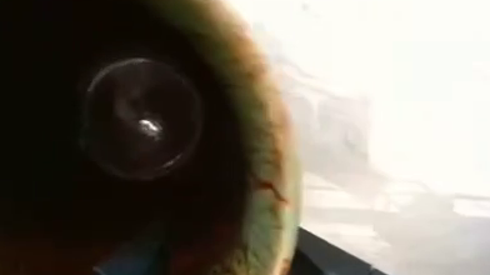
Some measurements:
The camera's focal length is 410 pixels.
Horizontally, the brown mug is offset from the gripper to the left.
The approach-axis offset between the TCP and the brown mug is 52 millimeters.
